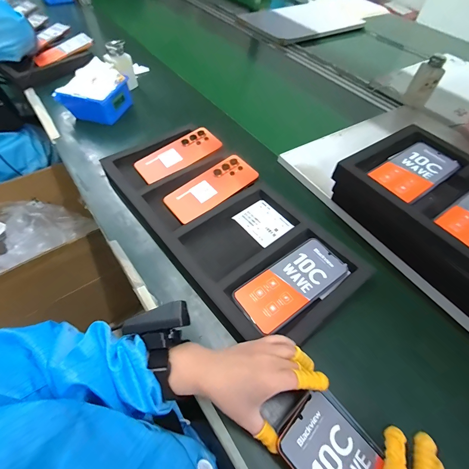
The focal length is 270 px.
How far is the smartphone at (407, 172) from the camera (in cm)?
44.3
